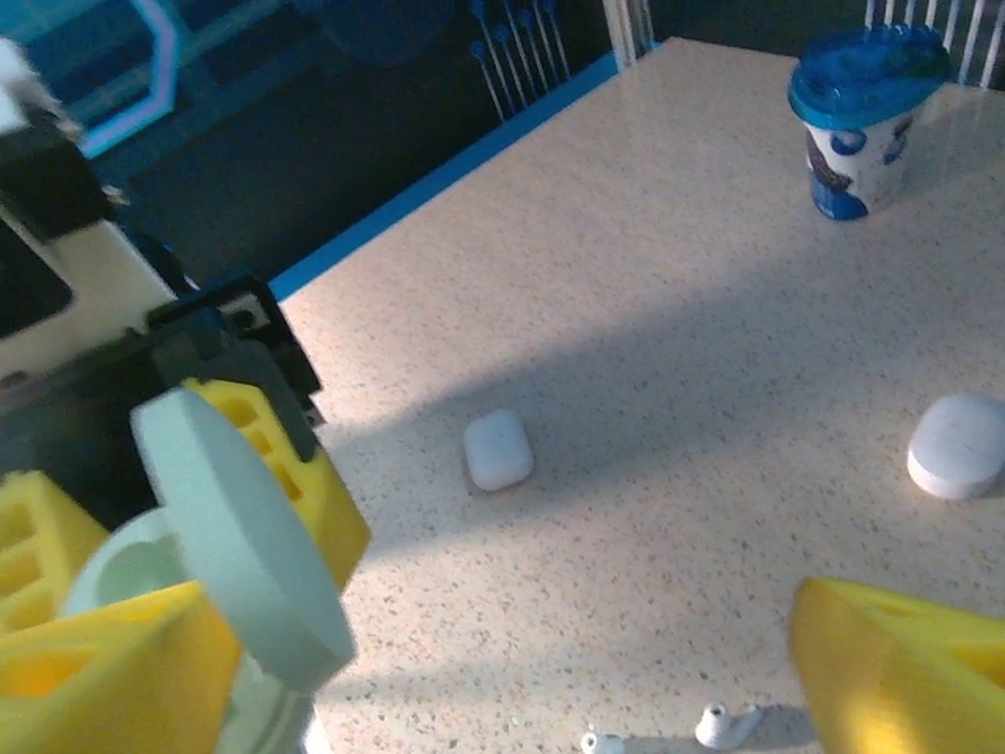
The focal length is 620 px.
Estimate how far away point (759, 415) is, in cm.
39.3
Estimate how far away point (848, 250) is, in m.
0.46
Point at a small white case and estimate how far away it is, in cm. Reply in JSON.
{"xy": [498, 451], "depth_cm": 42.0}
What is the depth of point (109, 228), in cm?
15.7
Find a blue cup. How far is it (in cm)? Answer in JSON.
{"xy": [862, 110], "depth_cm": 39.9}
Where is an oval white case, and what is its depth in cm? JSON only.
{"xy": [957, 446], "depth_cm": 31.3}
